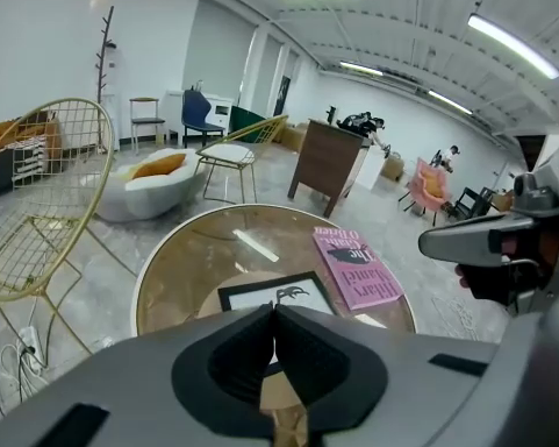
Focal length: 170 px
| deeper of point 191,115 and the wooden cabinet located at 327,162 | Point 191,115 |
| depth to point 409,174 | 4.45 m |
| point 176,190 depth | 0.87 m |
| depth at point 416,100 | 3.51 m |
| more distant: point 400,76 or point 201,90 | Point 400,76 |
